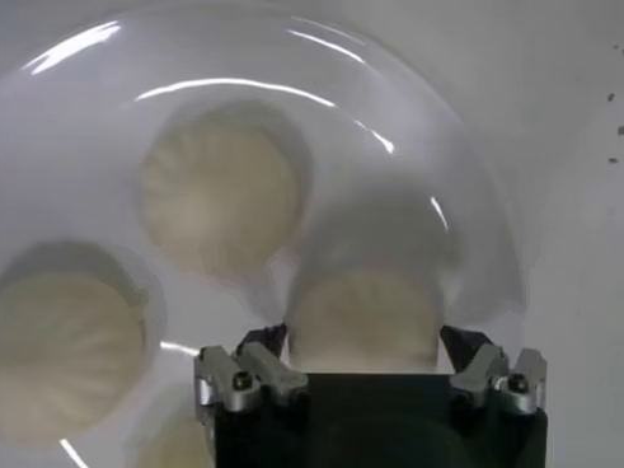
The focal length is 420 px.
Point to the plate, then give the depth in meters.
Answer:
(469, 192), 0.226 meters

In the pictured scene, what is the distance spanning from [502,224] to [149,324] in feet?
0.673

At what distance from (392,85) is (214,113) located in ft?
0.320

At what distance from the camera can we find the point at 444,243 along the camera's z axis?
23.2 cm

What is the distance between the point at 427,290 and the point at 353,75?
0.407 feet

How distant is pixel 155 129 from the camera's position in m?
0.234

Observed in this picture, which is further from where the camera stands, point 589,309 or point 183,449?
point 589,309

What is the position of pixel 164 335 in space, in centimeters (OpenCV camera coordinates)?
(-7.8, 5.4, 23.1)

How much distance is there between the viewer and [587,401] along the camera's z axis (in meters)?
0.236

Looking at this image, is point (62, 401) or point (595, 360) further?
point (595, 360)

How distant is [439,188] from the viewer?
0.755 ft

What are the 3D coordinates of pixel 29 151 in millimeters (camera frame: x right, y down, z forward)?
(-143, -41, 226)

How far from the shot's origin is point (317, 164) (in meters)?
0.236

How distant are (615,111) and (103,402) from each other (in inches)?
12.97

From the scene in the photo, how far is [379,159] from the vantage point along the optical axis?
233mm

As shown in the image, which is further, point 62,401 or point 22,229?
point 22,229

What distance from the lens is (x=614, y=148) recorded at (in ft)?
0.806

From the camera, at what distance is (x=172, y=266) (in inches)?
9.18
